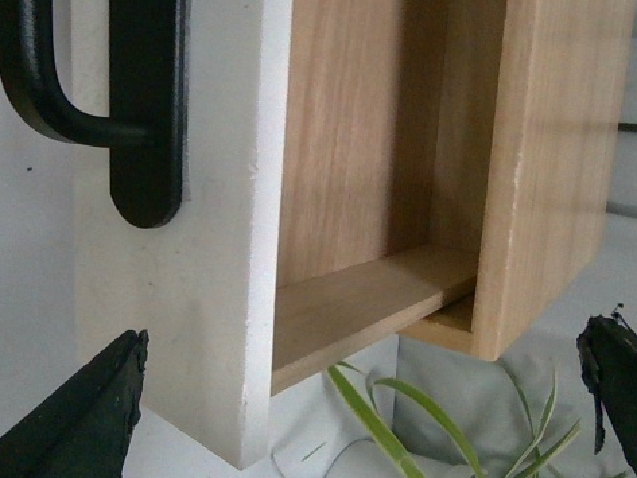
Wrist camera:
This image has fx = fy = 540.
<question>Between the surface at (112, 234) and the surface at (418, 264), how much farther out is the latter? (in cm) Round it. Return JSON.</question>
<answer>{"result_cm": 14}</answer>
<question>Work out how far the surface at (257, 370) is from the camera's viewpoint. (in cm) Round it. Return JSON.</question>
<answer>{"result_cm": 12}</answer>
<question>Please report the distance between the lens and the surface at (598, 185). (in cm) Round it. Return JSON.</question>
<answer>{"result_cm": 36}</answer>
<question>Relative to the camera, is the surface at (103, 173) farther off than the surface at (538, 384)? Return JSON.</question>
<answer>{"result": false}</answer>
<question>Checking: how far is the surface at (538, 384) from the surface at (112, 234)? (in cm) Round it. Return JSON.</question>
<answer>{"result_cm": 49}</answer>
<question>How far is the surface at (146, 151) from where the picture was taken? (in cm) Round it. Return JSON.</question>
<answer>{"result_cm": 12}</answer>
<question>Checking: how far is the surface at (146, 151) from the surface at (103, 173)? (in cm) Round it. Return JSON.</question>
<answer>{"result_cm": 2}</answer>
